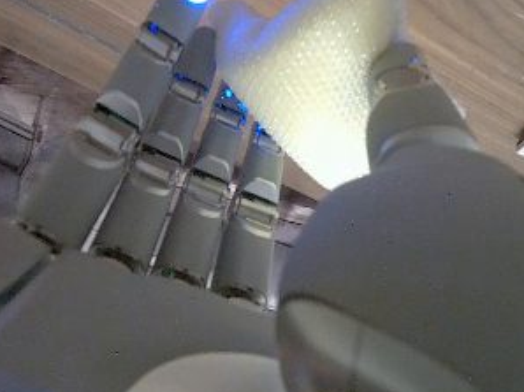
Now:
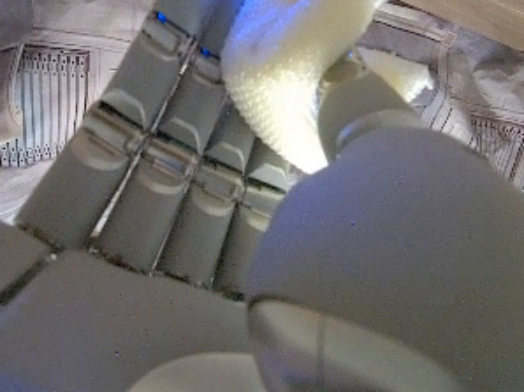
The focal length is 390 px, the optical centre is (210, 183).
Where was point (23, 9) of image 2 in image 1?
[10, 194]
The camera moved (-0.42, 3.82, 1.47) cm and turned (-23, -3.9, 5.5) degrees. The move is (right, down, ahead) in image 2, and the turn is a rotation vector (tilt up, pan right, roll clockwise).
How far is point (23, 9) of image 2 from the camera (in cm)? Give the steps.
In image 1: (10, 194)
Lens distortion: small, but non-square pixels can throw off triangulation
Depth by eye ≈ 58.1 cm
